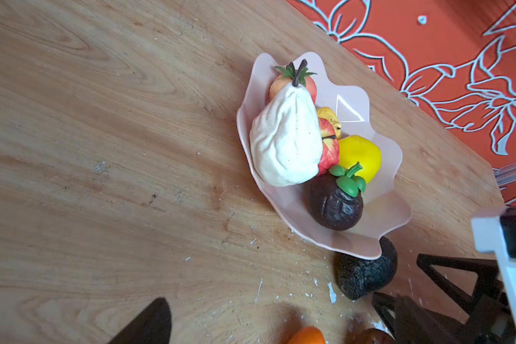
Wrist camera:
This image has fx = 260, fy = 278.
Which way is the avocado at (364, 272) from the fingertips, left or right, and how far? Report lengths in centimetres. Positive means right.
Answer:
+9.2
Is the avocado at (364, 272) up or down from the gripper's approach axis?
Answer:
down
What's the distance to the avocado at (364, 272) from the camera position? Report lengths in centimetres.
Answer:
27.6
